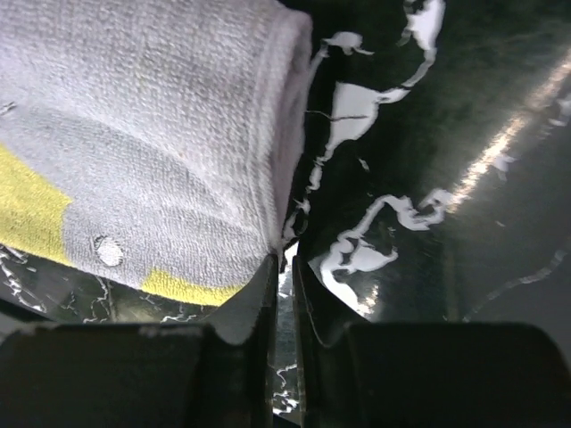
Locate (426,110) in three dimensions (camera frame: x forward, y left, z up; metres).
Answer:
(0.098, -0.039, 0.031)

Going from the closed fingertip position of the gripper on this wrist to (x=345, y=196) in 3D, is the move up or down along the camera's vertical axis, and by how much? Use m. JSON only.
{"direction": "up", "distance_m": 0.027}

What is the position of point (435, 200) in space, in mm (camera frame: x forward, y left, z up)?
(116, -49, 6)

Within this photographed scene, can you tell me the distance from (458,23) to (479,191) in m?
0.05

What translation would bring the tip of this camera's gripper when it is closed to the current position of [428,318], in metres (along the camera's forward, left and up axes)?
(0.005, -0.064, -0.026)

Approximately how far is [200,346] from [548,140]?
0.10 metres

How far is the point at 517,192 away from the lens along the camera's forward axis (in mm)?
106

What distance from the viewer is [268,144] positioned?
0.315 ft

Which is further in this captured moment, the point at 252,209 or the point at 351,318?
the point at 252,209

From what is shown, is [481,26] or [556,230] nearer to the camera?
[481,26]

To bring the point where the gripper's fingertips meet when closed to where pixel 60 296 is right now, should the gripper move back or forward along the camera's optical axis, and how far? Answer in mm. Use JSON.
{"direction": "forward", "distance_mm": 101}

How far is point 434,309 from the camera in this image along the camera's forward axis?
0.15m

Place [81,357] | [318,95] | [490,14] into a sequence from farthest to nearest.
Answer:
[318,95], [490,14], [81,357]

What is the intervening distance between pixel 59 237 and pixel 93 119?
0.07 metres

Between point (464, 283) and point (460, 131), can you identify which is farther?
point (464, 283)

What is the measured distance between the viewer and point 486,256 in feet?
0.41

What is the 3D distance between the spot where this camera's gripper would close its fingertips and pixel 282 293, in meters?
0.03

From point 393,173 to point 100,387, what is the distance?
0.10 metres

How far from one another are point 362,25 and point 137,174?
0.09 meters

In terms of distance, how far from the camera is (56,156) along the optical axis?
13.4 centimetres

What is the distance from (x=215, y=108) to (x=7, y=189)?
117mm

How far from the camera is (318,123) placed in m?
0.11

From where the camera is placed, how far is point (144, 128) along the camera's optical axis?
104 mm

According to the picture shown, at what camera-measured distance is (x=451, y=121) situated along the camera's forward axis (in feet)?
0.32

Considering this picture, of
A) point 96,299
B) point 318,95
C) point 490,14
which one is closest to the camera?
point 490,14

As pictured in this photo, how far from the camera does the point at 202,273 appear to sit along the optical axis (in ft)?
0.47

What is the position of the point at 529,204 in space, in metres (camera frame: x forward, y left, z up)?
(0.108, -0.075, 0.004)
